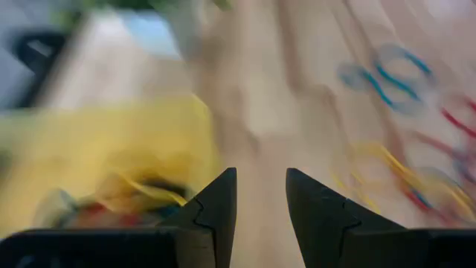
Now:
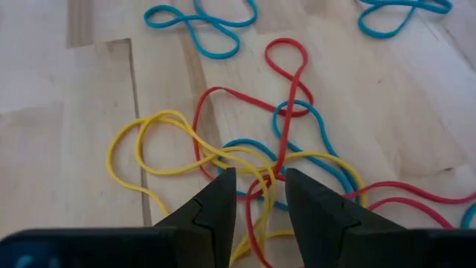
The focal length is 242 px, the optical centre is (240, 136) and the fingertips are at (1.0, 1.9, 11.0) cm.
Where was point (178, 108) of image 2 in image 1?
[378, 140]
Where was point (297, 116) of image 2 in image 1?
out of view
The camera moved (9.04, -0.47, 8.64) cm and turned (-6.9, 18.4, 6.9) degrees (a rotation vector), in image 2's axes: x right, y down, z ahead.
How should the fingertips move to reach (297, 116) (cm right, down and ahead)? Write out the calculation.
Match in image 1: out of view, so can't triangulate
Estimated depth ~ 14.3 cm
Right of the camera = (x - centre x) * depth / focal length = (297 - 240) * 14.3 / 242 = 3.4 cm
Down from the camera = (y - centre y) * depth / focal length = (116 - 136) * 14.3 / 242 = -1.2 cm
Offset = (right, down, depth) - fingertips = (3.4, -1.2, 14.3) - (1.0, 1.9, 11.0) = (2.4, -3.1, 3.3) cm
Between the fingers? no
